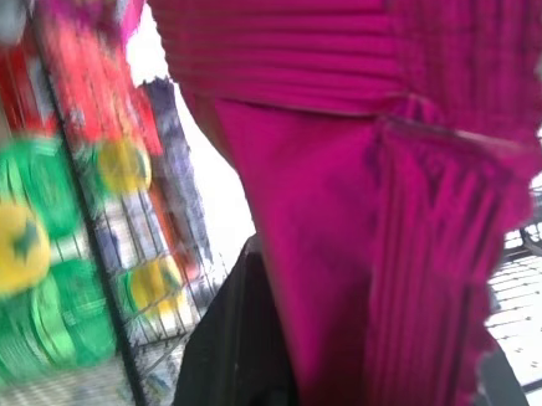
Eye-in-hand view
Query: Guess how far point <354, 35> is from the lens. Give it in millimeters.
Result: I'd estimate 62 mm.
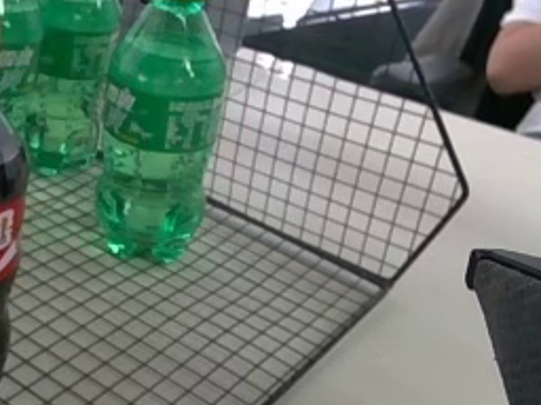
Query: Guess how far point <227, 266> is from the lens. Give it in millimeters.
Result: I'd estimate 459 mm.
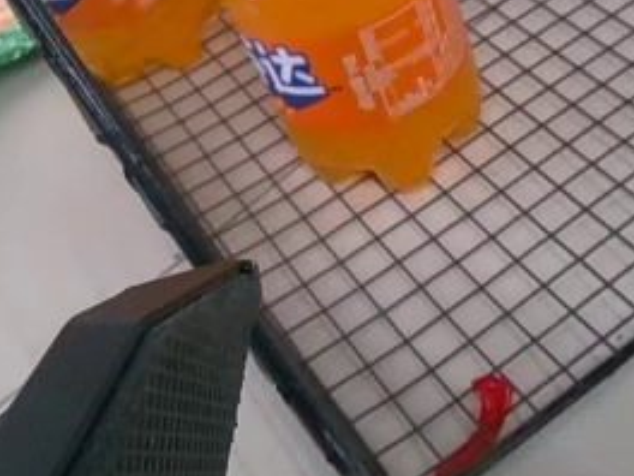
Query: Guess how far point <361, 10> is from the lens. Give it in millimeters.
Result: I'd estimate 236 mm.
